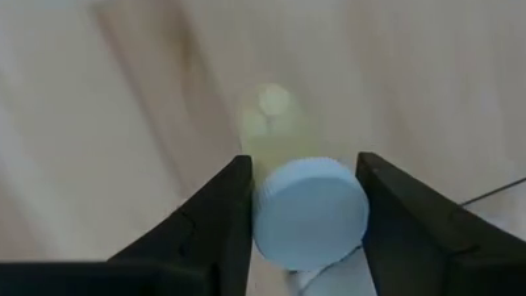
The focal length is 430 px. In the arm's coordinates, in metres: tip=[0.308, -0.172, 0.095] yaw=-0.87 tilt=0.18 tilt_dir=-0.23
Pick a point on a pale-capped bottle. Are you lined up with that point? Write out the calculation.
Pale-capped bottle: at (310, 216)
Going straight down, the gripper lands at: (302, 174)
Gap right in the image ≈ -0.003 m
Gap up in the image ≈ -0.002 m
Image right, in the arm's axes = (cos(yaw), sin(yaw)) = (cos(-0.87), sin(-0.87)) = (0.645, -0.764)
Image up, in the arm's axes = (-sin(yaw), cos(yaw)) = (0.764, 0.645)
Move = gap right · image right + gap up · image up = -0.003 · (0.645, -0.764) + (-0.002) · (0.764, 0.645) = (-0.003, 0.001) m
Goal = tip + move = (0.308, -0.172) + (-0.003, 0.001) = (0.305, -0.171) m
Distance to move = √((-0.003)² + 0.001²) = 0.003 m
Lined up (within 0.02 m)? 0.003 < 0.02, so yes
